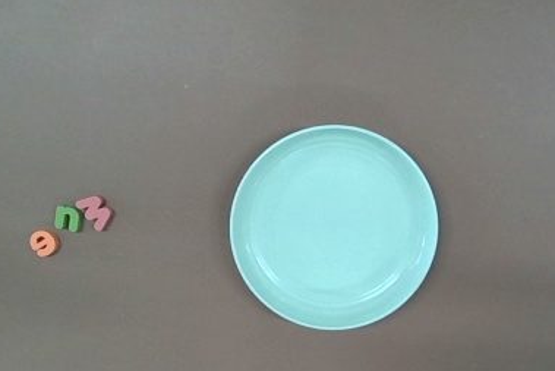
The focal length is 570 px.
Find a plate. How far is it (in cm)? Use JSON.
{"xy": [334, 207], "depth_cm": 55.4}
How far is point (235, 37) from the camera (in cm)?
52.3
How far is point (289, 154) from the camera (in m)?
0.54
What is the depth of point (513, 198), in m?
0.55
